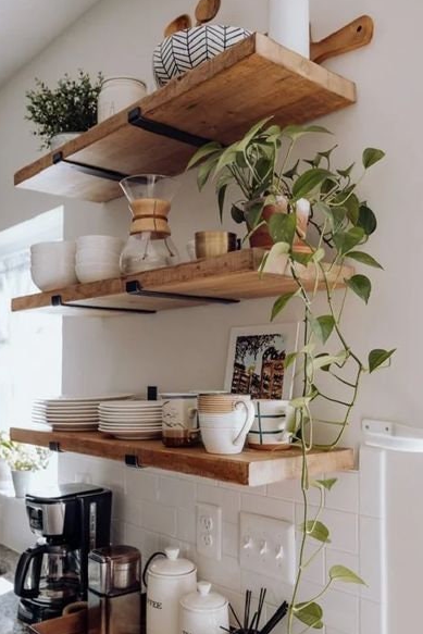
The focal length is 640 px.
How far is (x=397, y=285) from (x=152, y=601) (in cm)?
80

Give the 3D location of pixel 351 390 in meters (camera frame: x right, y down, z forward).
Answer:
(0.25, 0.13, 1.15)

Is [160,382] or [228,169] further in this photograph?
[160,382]

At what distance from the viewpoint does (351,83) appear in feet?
3.88

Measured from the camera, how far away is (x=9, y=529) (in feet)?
7.24

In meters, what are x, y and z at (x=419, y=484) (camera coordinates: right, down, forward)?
(0.34, 0.27, 1.04)

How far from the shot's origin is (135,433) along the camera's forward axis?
1.29m

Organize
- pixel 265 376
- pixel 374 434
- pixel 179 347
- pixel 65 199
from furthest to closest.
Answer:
pixel 65 199
pixel 179 347
pixel 265 376
pixel 374 434

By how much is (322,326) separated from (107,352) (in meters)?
0.97

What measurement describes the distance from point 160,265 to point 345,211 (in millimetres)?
380

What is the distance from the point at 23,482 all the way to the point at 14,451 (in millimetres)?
214

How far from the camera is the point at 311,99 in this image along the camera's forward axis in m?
1.17

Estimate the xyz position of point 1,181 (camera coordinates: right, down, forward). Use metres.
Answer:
(-0.82, -0.53, 2.47)

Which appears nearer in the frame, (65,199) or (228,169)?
(228,169)

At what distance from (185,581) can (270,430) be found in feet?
1.45

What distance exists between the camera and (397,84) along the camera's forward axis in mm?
1130

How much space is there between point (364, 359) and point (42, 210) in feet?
4.65

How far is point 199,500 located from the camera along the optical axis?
141cm

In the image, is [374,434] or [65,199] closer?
[374,434]

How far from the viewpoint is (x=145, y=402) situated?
4.31ft

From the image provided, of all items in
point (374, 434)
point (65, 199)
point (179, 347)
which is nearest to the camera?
point (374, 434)

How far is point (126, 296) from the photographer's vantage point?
51.2 inches

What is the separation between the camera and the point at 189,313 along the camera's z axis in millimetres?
1510
